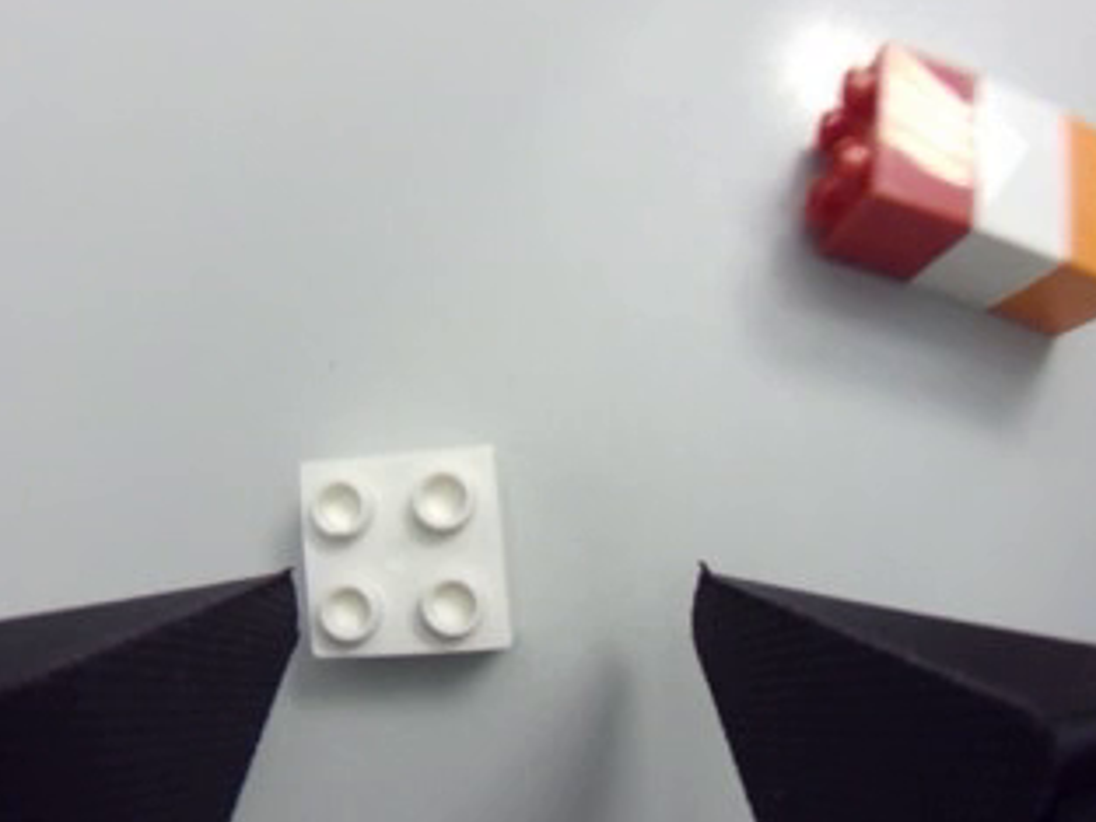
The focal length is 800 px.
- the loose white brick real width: 31 mm
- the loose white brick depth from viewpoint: 118 mm
